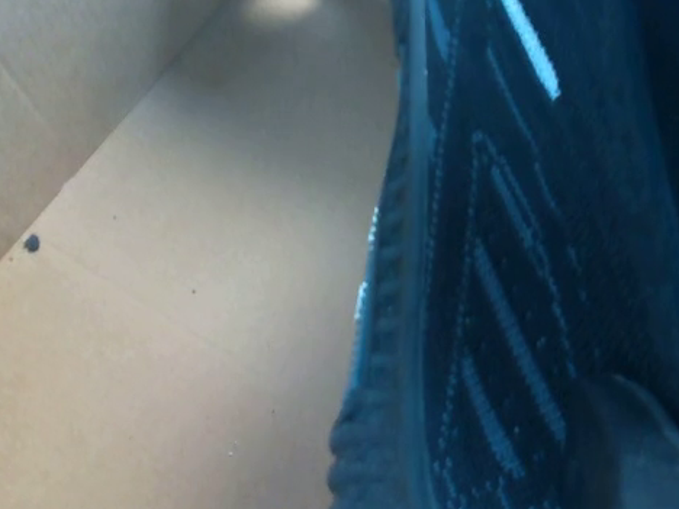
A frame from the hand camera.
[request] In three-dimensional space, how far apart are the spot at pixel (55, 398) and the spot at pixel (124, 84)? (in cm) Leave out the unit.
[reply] 13.1
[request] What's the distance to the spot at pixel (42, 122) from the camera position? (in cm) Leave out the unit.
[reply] 33.6
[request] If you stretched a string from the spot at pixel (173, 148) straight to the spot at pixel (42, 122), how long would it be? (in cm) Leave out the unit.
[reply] 5.4
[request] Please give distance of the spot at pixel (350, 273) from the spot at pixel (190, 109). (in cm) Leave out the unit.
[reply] 10.6
